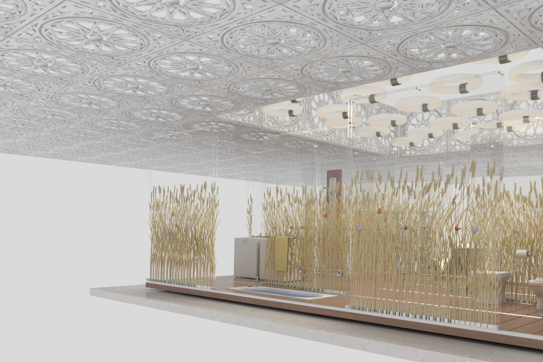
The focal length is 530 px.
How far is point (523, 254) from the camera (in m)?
7.309
